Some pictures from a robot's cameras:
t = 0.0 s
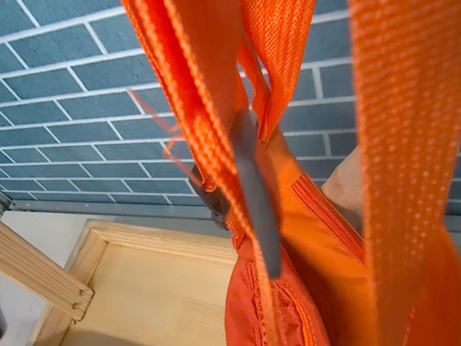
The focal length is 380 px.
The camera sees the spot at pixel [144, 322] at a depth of 49.8 cm.
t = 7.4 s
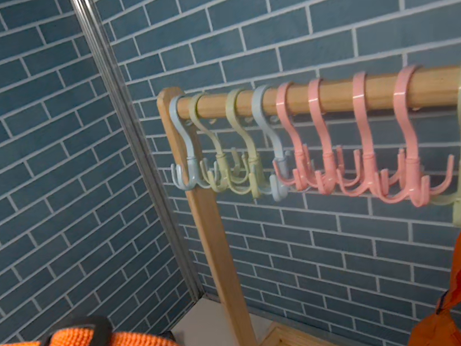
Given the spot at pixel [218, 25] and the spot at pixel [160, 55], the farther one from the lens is the spot at pixel [160, 55].
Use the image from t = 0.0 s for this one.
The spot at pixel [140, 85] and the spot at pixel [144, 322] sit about 29.0 cm from each other.
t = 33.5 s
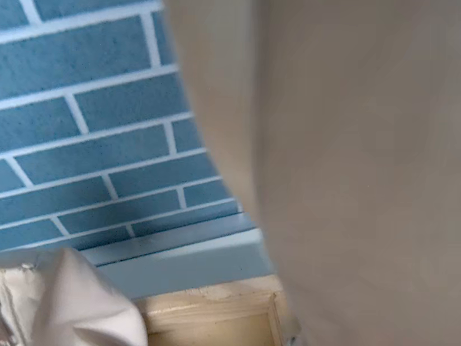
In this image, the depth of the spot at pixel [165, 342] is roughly 31.8 cm.
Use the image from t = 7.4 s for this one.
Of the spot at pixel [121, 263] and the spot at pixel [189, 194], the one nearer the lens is the spot at pixel [189, 194].
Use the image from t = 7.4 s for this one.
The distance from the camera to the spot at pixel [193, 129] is 57.9 cm.
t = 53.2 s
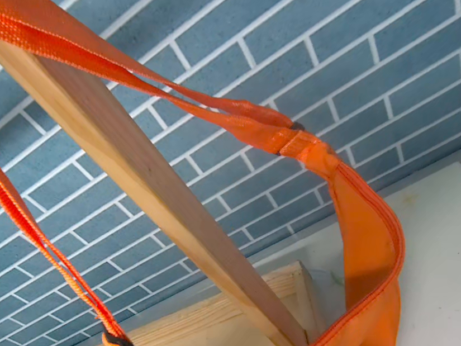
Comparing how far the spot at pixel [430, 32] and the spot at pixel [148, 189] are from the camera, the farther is the spot at pixel [430, 32].
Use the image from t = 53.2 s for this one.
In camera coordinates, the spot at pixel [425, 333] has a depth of 43.1 cm.
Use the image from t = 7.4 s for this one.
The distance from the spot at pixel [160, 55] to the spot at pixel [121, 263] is 47.6 cm.
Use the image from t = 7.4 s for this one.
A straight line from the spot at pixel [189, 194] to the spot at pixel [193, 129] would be 9.5 cm long.
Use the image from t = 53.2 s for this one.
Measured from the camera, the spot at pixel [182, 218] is 26.6 cm away.
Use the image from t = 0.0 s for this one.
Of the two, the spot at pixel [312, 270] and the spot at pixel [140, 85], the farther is the spot at pixel [140, 85].
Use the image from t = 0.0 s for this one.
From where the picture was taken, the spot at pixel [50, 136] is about 56.8 cm away.
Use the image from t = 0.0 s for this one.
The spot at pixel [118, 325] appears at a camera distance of 50.8 cm.
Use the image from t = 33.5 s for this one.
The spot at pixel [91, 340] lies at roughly 24.3 cm from the camera.
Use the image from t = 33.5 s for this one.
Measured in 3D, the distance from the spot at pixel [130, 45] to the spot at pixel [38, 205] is 16.9 cm.
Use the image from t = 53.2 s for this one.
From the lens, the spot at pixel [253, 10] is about 43.5 cm away.
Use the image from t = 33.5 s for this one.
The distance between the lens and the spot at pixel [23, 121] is 26.7 cm.
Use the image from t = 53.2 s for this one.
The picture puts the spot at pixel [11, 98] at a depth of 43.7 cm.
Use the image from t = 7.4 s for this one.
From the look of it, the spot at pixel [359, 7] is 55.1 cm from the camera.
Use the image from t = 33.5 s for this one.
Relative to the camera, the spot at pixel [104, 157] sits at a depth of 31.2 cm.
